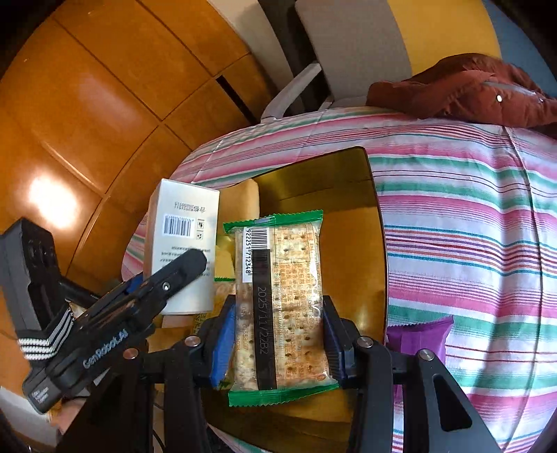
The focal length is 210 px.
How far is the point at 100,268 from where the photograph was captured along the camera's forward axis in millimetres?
623

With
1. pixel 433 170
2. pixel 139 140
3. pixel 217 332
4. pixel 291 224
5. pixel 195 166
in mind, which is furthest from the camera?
pixel 139 140

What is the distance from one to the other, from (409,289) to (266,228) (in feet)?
0.44

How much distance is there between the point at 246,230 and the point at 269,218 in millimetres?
15

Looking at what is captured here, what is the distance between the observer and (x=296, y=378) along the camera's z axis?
0.309 feet

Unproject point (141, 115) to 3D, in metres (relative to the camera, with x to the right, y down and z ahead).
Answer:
(-0.560, -0.528, 0.633)

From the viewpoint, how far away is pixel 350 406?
13.3 cm

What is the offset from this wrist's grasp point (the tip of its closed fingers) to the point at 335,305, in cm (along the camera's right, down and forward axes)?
(5.3, 2.1, 5.9)

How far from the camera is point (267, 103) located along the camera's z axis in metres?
1.10

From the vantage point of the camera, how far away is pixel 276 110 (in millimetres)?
562

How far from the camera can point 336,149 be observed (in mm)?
290

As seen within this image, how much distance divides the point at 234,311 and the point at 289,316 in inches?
1.13

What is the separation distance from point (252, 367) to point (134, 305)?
0.07 m

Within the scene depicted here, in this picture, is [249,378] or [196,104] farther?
[196,104]

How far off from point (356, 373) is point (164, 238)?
136 mm

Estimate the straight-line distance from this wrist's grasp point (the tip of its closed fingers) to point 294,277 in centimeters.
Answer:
2.5

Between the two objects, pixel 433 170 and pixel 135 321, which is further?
pixel 433 170

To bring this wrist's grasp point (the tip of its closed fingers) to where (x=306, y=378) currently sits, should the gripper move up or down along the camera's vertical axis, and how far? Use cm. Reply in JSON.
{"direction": "down", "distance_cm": 3.3}

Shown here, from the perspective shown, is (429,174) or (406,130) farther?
(406,130)

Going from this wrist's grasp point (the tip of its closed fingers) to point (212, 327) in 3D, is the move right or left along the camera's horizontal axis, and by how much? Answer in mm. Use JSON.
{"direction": "left", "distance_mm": 30}

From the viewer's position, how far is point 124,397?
1.66 inches

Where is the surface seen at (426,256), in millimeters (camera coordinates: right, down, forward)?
(135, 12, 159)

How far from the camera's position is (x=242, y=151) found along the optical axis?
45.6cm

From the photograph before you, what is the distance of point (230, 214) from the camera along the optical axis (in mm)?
263

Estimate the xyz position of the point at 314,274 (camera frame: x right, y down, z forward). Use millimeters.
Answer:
(20, 17, 115)

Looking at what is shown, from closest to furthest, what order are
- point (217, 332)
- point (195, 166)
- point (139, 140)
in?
point (217, 332) → point (195, 166) → point (139, 140)

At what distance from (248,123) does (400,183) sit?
1.08 metres
